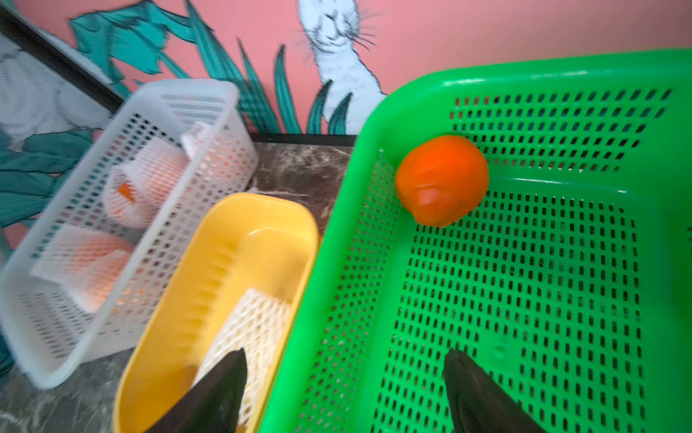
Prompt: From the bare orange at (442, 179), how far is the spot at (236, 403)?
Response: 18.6 centimetres

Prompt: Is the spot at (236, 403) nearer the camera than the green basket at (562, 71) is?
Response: Yes

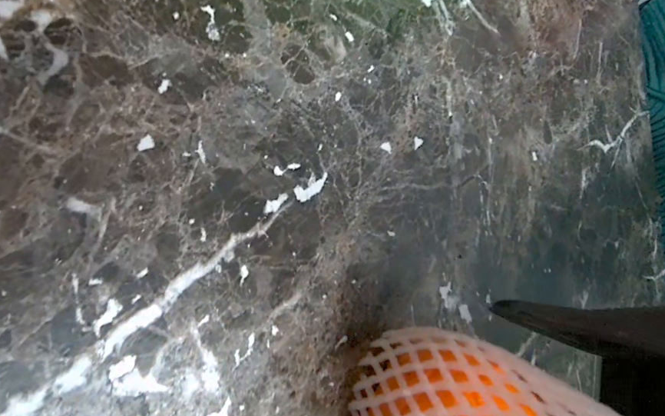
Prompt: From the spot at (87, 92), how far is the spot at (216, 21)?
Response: 5.8 centimetres

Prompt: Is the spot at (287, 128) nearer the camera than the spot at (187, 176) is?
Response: No

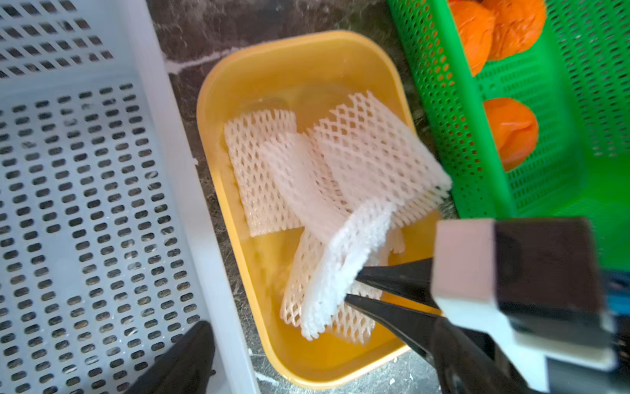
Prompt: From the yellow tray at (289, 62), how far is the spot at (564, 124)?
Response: 35.2 centimetres

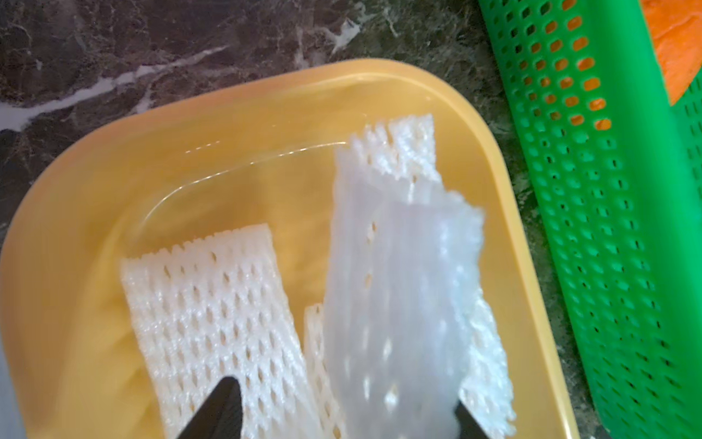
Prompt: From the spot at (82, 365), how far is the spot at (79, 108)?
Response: 10.4 centimetres

